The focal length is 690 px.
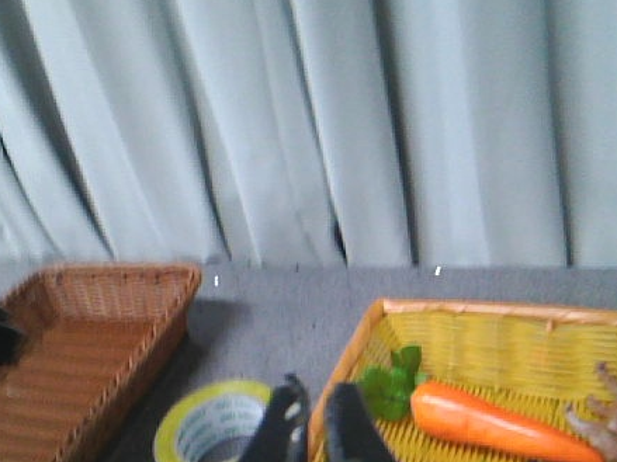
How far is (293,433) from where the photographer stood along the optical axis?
0.303 feet

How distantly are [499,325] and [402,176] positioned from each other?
22.7cm

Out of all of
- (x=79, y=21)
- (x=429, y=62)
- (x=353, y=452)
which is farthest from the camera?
(x=79, y=21)

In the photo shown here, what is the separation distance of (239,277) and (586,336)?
418 mm

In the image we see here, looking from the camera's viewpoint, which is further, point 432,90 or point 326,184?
point 326,184

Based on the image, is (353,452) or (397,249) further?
(397,249)

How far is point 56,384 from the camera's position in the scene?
0.70 meters

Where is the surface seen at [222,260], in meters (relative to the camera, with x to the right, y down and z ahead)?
(-0.109, 0.037, 0.869)

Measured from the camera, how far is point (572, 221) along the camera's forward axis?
0.71 meters

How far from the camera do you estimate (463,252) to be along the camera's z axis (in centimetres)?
75.1

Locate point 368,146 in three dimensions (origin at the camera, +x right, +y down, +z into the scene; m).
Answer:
(0.061, -0.086, 0.702)

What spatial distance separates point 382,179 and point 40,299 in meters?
0.42

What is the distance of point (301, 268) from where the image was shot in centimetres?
81.6

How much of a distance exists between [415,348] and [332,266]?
0.23 metres

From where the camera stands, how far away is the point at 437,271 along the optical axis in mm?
754

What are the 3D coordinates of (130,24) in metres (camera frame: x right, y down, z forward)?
(-0.186, -0.215, 0.726)

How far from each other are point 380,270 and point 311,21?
11.26 inches

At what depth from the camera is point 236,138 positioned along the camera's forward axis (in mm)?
731

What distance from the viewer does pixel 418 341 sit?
1.964 feet

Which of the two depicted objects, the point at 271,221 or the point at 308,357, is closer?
the point at 308,357

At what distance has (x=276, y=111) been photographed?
706 millimetres

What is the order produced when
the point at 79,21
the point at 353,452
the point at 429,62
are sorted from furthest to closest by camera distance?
the point at 79,21
the point at 429,62
the point at 353,452

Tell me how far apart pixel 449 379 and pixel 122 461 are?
293 millimetres
